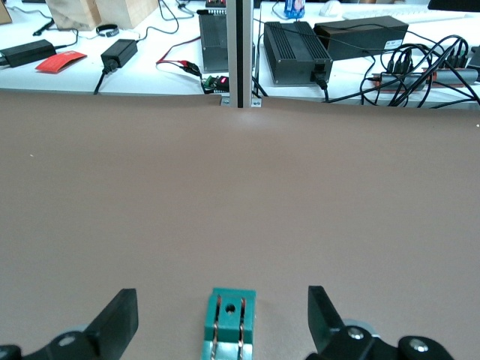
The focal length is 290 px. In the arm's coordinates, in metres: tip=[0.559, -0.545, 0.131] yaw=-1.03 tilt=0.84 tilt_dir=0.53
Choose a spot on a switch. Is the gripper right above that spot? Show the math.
Switch: pixel (228, 325)
Where the gripper would land: (229, 340)
Error right in the picture ≈ -0.001 m
Error up in the picture ≈ 0.010 m
Picture right, in the arm's axes = (cos(yaw), sin(yaw)) = (cos(-1.03), sin(-1.03)) = (0.515, -0.857)
Picture up, in the arm's axes = (-sin(yaw), cos(yaw)) = (0.857, 0.515)
Move = error right * picture right + error up * picture up = -0.001 * (0.515, -0.857) + 0.010 * (0.857, 0.515) = (0.008, 0.006) m
Goal = tip + move = (0.559, -0.545) + (0.008, 0.006) = (0.567, -0.539) m
Length of the move = sqrt(0.008^2 + 0.006^2) = 0.010 m
Lined up (within 0.02 m)? 0.010 < 0.02, so yes
